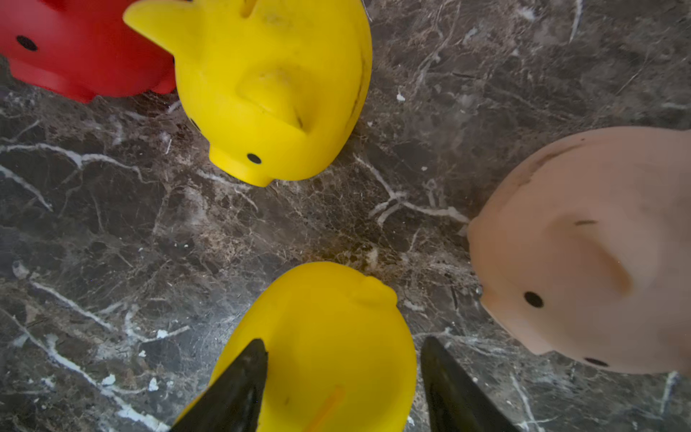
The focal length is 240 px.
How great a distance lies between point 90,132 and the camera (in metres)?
0.21

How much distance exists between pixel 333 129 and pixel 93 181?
0.23 meters

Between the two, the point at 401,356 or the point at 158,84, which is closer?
the point at 401,356

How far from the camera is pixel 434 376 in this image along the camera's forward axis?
0.273ft

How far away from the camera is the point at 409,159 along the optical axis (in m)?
0.19

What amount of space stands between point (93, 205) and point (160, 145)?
0.249 feet

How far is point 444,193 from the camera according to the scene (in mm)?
191

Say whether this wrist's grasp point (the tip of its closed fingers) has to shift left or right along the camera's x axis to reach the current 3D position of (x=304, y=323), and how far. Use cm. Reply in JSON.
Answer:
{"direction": "left", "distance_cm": 1.8}

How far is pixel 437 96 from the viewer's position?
0.637 ft

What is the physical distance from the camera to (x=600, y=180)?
10.0 cm

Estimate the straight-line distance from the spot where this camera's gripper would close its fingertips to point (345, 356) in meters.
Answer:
0.007

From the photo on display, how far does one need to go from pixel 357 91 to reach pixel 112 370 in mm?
281

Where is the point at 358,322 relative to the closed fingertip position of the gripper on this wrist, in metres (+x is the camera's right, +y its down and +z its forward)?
(0.006, -0.006, 0.013)

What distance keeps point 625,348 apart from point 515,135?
5.68 inches

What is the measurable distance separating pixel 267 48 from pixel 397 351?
0.436 ft

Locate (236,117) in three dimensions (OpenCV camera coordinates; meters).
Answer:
(-0.049, -0.041, 0.110)

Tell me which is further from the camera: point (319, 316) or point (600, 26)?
point (600, 26)

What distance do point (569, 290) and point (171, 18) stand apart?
190mm

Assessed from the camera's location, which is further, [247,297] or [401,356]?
[247,297]

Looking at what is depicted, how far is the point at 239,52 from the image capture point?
9.9 cm

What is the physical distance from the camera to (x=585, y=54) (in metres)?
0.19

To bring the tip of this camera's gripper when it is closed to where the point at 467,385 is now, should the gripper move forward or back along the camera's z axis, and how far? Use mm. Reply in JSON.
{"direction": "back", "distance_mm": 26}

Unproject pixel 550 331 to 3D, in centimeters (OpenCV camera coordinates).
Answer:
(9.7, 5.1, 11.3)

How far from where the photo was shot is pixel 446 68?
195 mm

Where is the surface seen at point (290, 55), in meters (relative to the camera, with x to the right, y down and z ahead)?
(-0.022, -0.062, 0.101)
